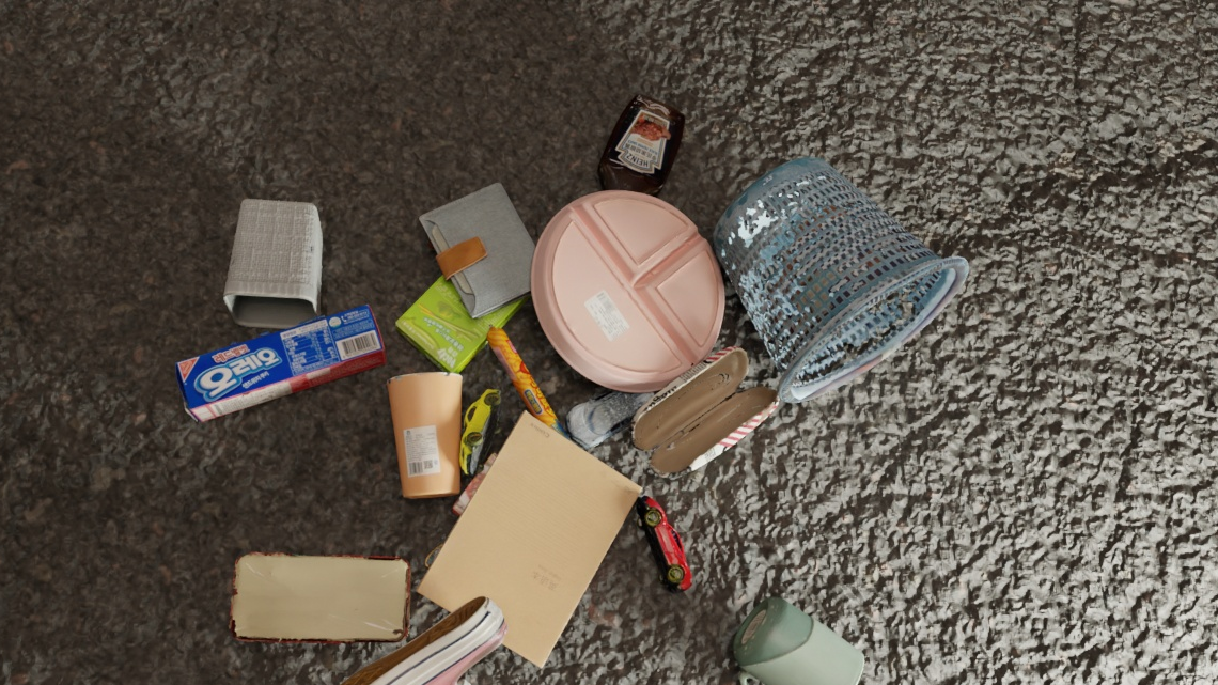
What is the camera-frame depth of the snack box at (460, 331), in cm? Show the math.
Opposite edges: (521, 297), (450, 372)
Real size parallel to the image plane ≈ 11.3 cm
Size in the image = √((521 − 450)² + (372 − 297)²) = 103 px
Focal length ≈ 980 px
Depth = focal length × real size / size in the image = 980 × 11.3 / 103 = 107.5 cm
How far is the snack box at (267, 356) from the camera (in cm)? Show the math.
Opposite edges: (181, 393), (380, 331)
Real size parallel to the image plane ≈ 21.6 cm
Size in the image = √((380 − 181)² + (393 − 331)²) = 208 px
Depth = focal length × real size / size in the image = 980 × 21.6 / 208 = 101.8 cm
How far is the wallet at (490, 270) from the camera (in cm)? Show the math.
Opposite edges: (460, 197), (509, 302)
Real size parallel to the image plane ≈ 12.5 cm
Size in the image = √((509 − 460)² + (302 − 197)²) = 116 px
Depth = focal length × real size / size in the image = 980 × 12.5 / 116 = 105.6 cm
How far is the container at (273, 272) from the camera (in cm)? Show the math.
Opposite edges: (272, 200), (272, 328)
Real size parallel to the image plane ≈ 13.6 cm
Size in the image = 328 − 200 = 128 px
Depth = focal length × real size / size in the image = 980 × 13.6 / 128 = 104.1 cm
